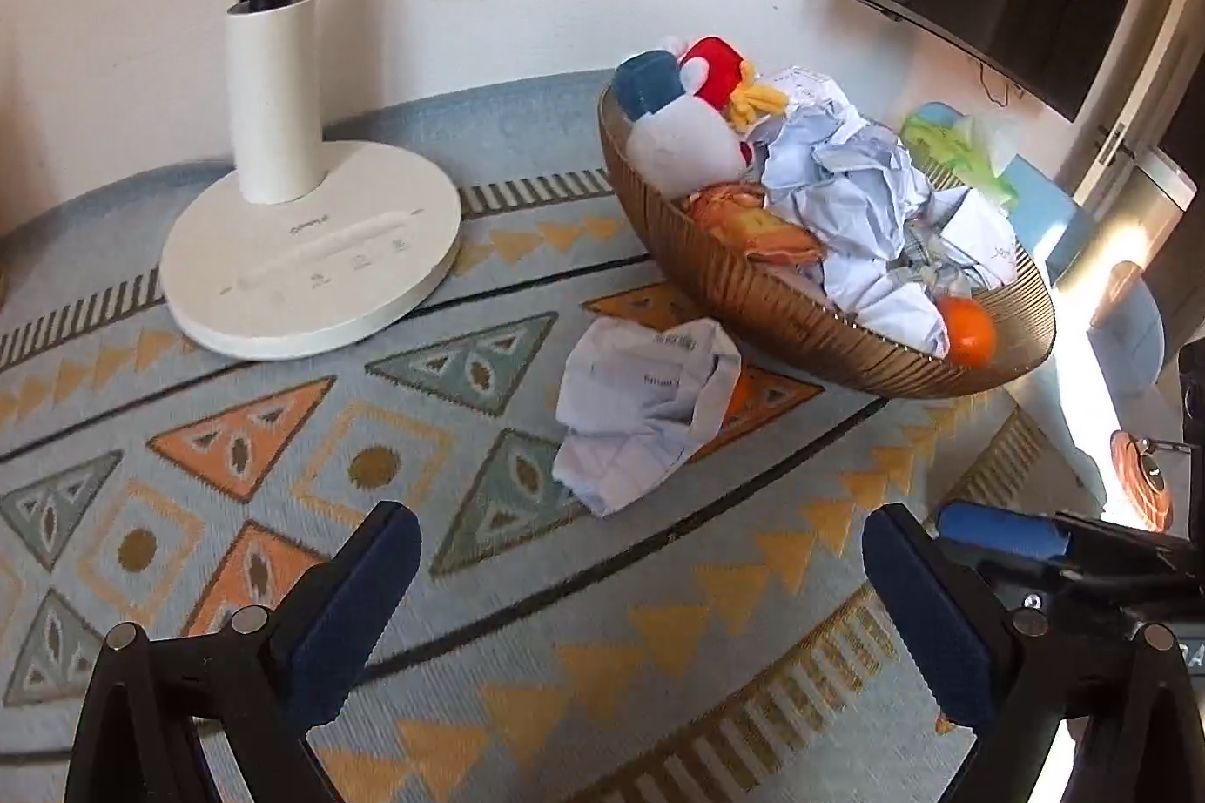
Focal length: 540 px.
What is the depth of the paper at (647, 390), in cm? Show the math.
Real size: about 5.6 cm
Opposite edges: (641, 495), (651, 330)
Size in the image = sqrt((651 - 641)^2 + (495 - 330)^2) = 165 px
Depth = focal length * real size / size in the image = 540 * 5.6 / 165 = 18.3 cm
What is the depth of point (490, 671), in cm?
13.2
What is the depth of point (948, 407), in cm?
26.1
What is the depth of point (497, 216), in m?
0.275
